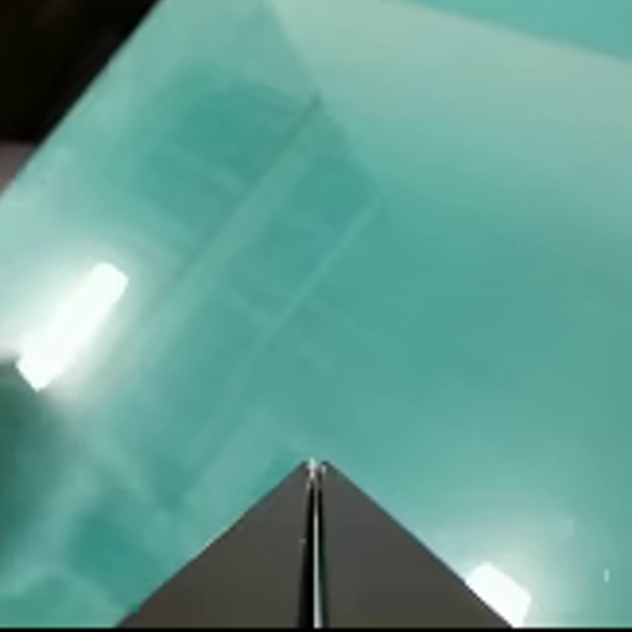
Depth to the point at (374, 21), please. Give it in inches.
~31.7 inches
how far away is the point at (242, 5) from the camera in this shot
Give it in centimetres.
~89.1 centimetres
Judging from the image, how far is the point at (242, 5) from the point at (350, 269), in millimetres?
~354 millimetres
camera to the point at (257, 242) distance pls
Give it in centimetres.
~73.7 centimetres
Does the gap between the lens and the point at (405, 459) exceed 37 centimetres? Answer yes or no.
yes
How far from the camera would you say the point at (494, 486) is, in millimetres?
~562 millimetres
